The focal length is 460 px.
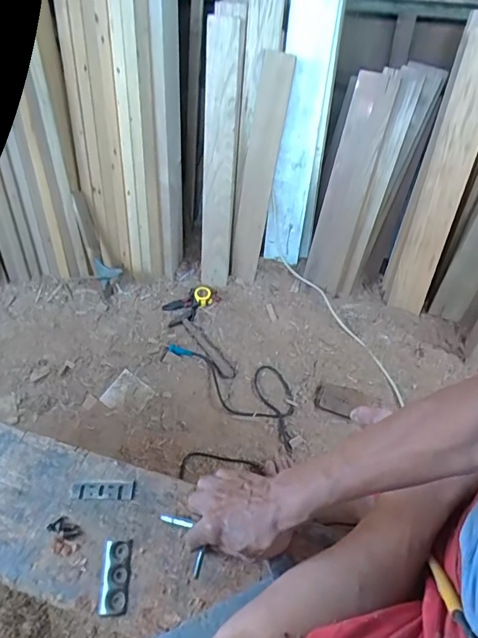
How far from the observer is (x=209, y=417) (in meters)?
1.314

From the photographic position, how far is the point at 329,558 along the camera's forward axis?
1.523 feet

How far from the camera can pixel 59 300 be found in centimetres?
156.9

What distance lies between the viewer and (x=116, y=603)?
0.534 m

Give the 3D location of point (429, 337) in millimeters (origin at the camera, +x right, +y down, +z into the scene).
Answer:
(587, 58, 1421)

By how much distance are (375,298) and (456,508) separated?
3.459ft

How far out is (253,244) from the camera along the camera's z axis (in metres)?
1.510

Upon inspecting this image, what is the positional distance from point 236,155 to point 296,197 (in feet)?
0.810

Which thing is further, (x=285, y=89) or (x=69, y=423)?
(x=69, y=423)

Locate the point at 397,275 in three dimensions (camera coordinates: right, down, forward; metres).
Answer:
(0.489, -0.133, 1.426)

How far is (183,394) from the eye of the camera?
4.473ft

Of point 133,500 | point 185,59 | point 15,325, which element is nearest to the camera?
point 133,500

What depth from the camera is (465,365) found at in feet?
4.324

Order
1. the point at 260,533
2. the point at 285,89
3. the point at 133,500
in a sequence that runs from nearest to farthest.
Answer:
1. the point at 260,533
2. the point at 133,500
3. the point at 285,89

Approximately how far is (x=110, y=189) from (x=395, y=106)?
2.786 feet

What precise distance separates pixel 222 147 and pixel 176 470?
91.1cm

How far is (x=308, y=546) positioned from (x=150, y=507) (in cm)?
20.4

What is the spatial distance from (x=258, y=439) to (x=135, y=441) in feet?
1.137

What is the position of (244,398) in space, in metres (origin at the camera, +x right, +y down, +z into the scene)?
(0.017, 0.230, 1.332)

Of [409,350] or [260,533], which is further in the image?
[409,350]

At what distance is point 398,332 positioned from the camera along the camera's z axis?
1.421 metres

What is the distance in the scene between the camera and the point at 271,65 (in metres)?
1.152
